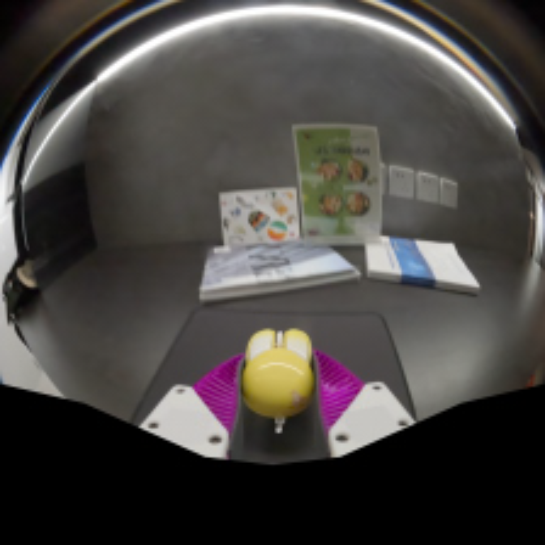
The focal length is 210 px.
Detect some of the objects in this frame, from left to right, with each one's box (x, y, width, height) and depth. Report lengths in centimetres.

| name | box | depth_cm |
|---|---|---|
| black mat | [134, 309, 280, 153] | 24.6 |
| white book | [200, 241, 160, 61] | 41.6 |
| white patterned card | [219, 187, 80, 59] | 55.8 |
| green poster card | [292, 124, 90, 122] | 44.5 |
| blue and white book | [365, 236, 114, 58] | 39.3 |
| white wall socket | [389, 165, 25, 35] | 49.3 |
| white wall socket | [416, 173, 24, 31] | 48.0 |

